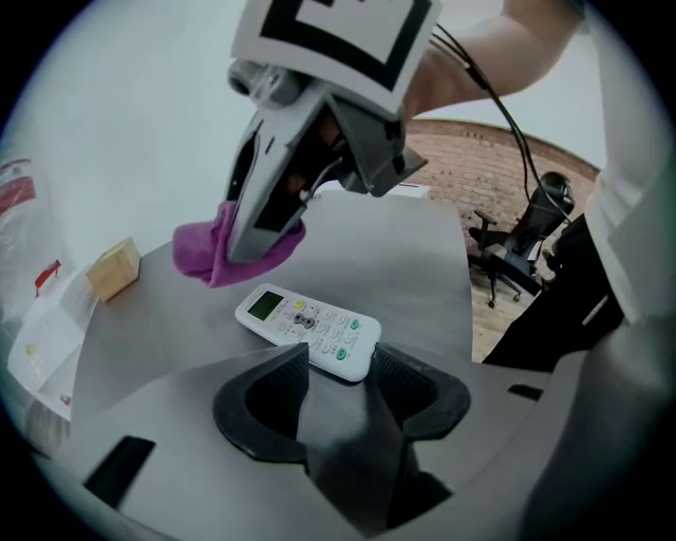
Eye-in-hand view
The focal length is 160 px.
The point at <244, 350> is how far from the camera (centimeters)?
The point at <244, 350> sits about 11.7 cm away.
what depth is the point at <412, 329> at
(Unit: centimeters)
13.2 cm or so.
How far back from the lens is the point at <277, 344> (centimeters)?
The depth is 11.5 cm.
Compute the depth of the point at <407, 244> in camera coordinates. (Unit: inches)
It's roughly 10.7 in from the lens.
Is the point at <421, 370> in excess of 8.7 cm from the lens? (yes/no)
No
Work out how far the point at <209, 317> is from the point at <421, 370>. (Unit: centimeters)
Estimated: 20.2 cm.
